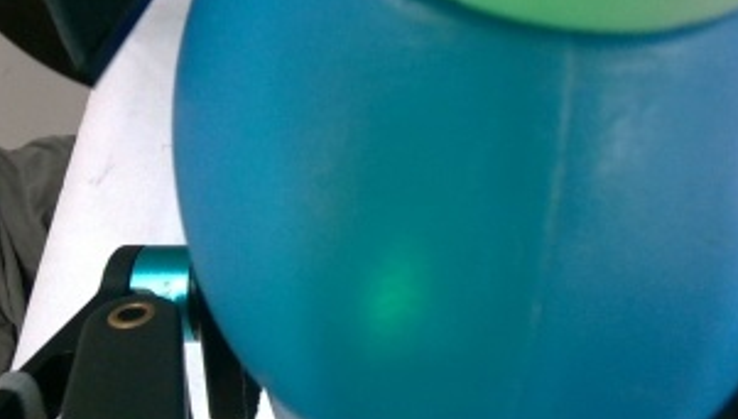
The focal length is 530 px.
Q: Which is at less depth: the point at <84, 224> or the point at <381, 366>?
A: point at <381, 366>
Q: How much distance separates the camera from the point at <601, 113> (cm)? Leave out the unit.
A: 4.9
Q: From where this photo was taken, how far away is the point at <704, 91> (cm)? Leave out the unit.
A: 5.0
